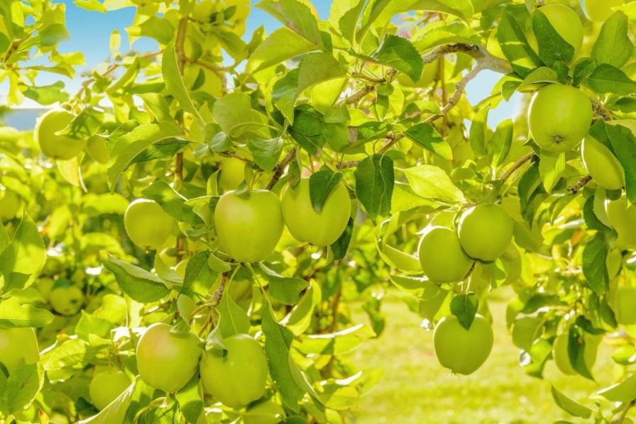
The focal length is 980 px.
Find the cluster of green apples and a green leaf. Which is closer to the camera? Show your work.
Cluster of green apples: at (455, 267), depth ~ 113.2 cm
Green leaf: at (282, 361), depth ~ 100.7 cm
Comparison: 100.7 < 113.2
Closer to the camera: green leaf
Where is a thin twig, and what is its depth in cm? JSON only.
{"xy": [281, 168], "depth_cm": 99.2}
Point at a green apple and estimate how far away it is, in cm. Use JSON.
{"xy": [248, 225], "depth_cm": 93.7}
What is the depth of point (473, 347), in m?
1.20
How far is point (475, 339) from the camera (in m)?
1.20
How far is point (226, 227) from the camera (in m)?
0.94
